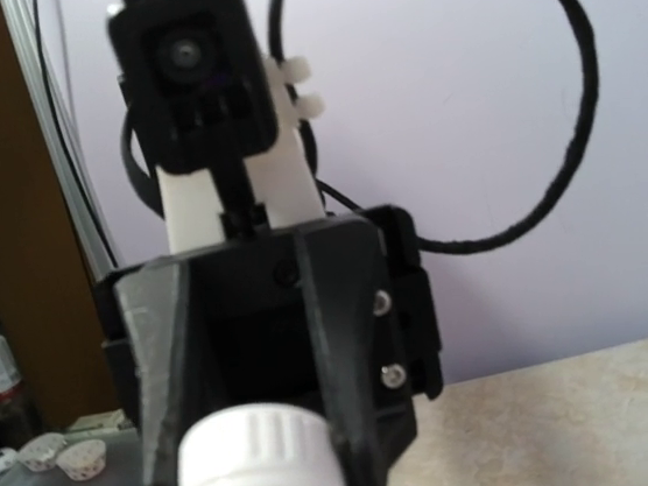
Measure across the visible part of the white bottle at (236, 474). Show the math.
Real size ≈ 2.6 cm
Endpoints: (180, 474), (340, 474)
Apparent size = 340 − 180 = 160 px
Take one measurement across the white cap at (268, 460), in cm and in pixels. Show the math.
Real size ≈ 2.6 cm
Endpoints: (180, 466), (335, 456)
Apparent size = √((335 − 180)² + (466 − 456)²) = 155 px
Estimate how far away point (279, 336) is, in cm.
17.4
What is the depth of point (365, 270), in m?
0.14
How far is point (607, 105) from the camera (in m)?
0.62
